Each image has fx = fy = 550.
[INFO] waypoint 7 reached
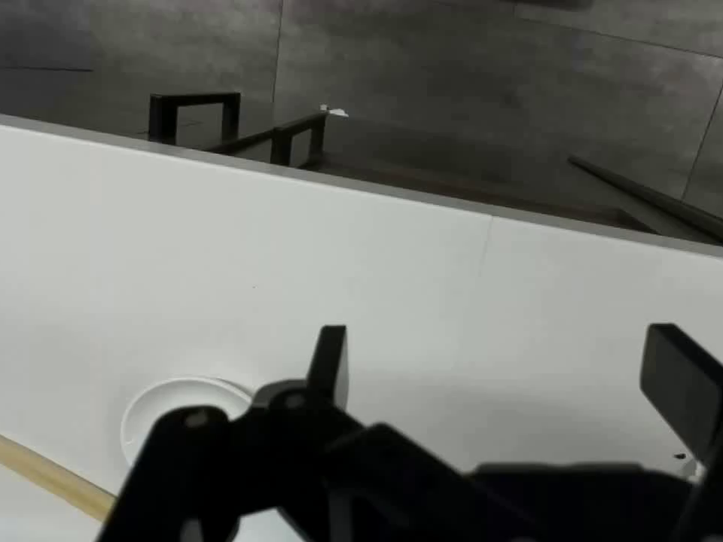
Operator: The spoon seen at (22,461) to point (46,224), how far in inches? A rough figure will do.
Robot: 8 inches.
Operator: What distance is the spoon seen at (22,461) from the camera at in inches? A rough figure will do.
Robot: 18 inches.
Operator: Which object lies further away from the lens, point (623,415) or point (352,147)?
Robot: Point (352,147).
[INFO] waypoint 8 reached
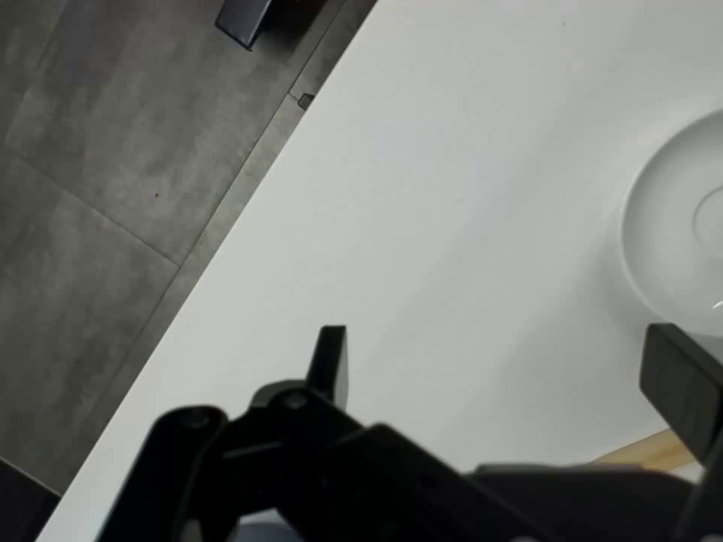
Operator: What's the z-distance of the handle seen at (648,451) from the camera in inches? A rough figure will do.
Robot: 12 inches.
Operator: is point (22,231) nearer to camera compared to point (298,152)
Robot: No.
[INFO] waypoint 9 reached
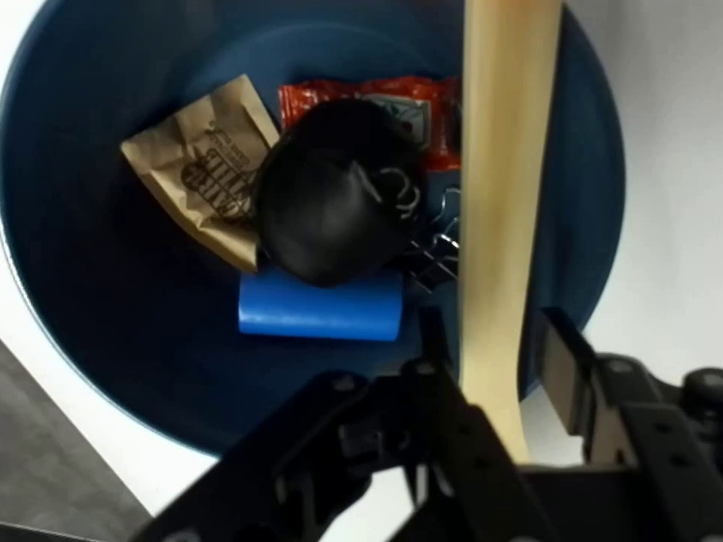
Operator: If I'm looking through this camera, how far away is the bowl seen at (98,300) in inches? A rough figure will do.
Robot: 7 inches.
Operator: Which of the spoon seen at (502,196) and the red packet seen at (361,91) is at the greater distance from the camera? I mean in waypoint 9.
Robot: The red packet.
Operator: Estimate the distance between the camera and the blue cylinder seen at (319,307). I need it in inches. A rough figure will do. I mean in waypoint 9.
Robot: 8 inches.
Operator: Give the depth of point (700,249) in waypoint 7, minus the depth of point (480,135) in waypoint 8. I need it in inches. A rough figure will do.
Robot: 4 inches.
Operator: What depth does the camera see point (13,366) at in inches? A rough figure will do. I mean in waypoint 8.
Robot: 53 inches.
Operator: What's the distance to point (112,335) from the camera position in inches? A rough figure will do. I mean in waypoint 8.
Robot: 50 inches.
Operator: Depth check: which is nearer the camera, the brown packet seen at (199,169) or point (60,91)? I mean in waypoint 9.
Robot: Point (60,91).
